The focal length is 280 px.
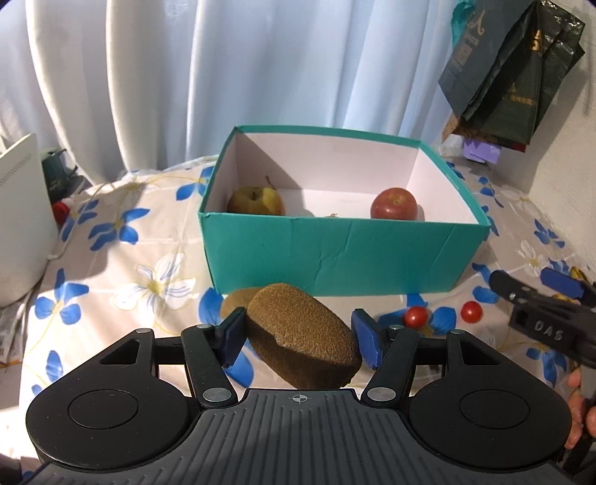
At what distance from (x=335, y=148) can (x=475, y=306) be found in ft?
0.929

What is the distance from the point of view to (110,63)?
0.285m

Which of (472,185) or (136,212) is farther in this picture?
(472,185)

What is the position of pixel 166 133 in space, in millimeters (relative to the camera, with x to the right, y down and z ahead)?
(-251, -214, 456)

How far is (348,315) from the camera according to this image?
0.278m

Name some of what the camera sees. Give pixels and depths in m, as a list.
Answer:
- flowered plastic tablecloth [123,261]: 0.302 m
- open teal cardboard box [335,254]: 0.244 m
- fuzzy brown oval kiwi [304,340]: 0.121 m
- red apple [393,204]: 0.346 m
- yellow-green apple [256,200]: 0.314 m

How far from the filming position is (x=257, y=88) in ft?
1.505

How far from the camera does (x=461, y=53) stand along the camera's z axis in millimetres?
380

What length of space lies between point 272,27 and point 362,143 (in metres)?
0.271

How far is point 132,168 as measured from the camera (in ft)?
1.464

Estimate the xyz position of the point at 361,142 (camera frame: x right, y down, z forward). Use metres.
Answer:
(0.092, -0.149, 0.377)

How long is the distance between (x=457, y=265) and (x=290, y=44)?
0.458 metres

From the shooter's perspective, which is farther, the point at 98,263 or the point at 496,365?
the point at 98,263

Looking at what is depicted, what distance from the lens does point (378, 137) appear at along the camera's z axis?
372mm

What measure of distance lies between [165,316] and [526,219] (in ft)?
2.200

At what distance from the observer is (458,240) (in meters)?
0.242

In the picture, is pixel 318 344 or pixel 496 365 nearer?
pixel 496 365

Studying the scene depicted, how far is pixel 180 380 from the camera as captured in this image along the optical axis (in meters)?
0.206
